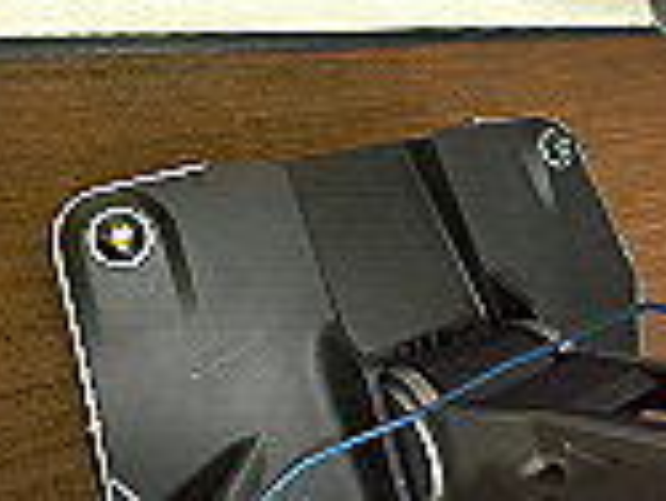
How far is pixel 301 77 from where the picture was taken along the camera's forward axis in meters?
0.695

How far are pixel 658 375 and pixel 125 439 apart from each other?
410 millimetres

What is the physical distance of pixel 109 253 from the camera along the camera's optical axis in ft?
1.385

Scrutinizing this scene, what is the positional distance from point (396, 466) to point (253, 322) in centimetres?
17.8

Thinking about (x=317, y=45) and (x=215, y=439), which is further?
(x=317, y=45)

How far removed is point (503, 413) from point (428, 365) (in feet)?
0.301

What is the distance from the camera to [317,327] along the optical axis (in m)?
0.464

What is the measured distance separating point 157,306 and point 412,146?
1.186 ft

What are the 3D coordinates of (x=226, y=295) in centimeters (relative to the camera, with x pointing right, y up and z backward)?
(-9.9, -4.2, -45.1)

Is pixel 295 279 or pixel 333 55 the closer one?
pixel 295 279

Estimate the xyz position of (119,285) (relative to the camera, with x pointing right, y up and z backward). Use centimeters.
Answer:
(-18.6, -3.0, -42.3)

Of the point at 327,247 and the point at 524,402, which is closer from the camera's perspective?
the point at 524,402

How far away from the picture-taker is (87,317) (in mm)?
409

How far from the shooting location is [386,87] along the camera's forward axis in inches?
28.12

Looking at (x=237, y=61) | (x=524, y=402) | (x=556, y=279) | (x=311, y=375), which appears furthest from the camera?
(x=237, y=61)

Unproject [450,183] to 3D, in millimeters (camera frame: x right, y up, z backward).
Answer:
(138, 78, -568)

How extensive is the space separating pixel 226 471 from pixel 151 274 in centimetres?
35.3

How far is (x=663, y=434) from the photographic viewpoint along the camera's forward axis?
9.84 inches

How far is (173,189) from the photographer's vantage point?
464mm

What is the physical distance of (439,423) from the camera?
37.4cm

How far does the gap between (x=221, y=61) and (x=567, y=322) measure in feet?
2.012

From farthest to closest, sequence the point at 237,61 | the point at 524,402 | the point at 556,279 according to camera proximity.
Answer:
1. the point at 237,61
2. the point at 556,279
3. the point at 524,402

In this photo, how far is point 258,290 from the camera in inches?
18.17
